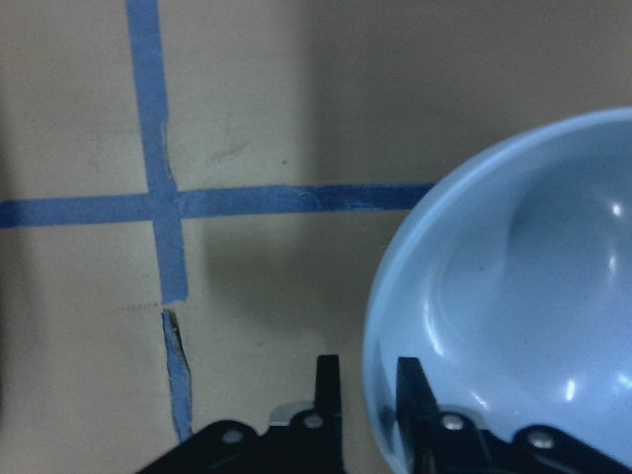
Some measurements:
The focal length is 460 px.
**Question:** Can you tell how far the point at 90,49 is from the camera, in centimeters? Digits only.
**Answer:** 15.3

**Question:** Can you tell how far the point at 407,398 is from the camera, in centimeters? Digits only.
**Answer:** 12.2

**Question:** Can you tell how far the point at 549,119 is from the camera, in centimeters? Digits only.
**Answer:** 17.0

